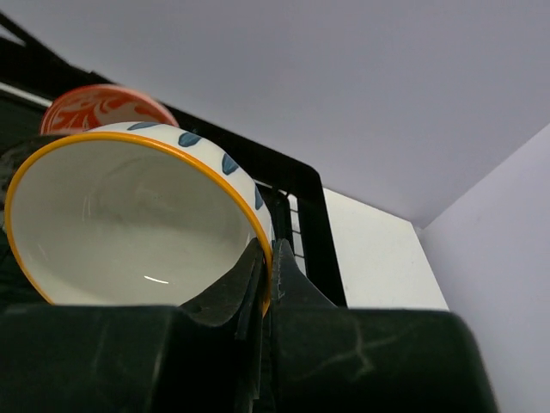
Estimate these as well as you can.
the cream bowl at pixel (130, 216) depth from viewpoint	0.165 metres
the point at (430, 194) distance to camera	0.644 metres
depth of the point at (340, 107)	0.502 metres
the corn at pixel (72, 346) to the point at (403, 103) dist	no corn in view
